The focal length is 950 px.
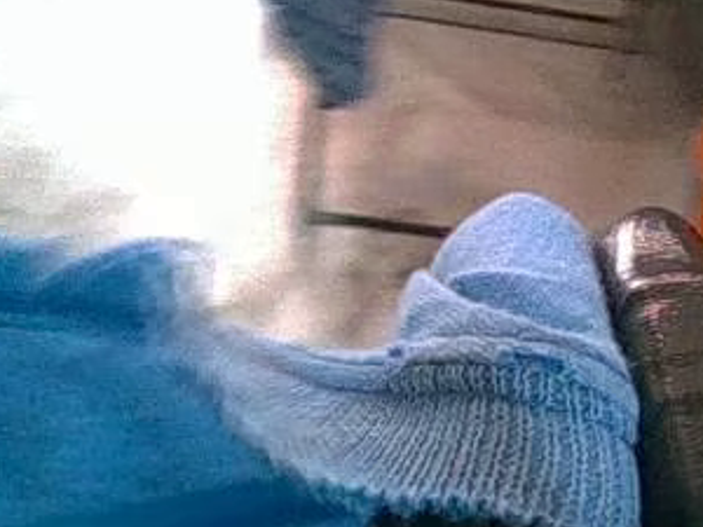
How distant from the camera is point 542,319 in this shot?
0.235 ft

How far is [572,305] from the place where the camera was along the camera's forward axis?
0.07 meters

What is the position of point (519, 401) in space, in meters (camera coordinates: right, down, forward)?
(0.011, 0.009, 0.062)

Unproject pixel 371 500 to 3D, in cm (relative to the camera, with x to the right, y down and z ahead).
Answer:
(0.1, 1.5, 6.0)

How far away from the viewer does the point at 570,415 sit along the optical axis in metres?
0.06

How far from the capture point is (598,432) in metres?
0.06

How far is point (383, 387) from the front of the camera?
66 mm

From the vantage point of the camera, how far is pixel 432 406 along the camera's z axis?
6.3 centimetres

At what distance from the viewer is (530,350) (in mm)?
66

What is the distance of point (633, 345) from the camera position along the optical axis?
2.65 inches

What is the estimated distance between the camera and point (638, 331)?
0.07 metres

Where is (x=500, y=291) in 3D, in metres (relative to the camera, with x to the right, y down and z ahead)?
(0.012, 0.002, 0.075)
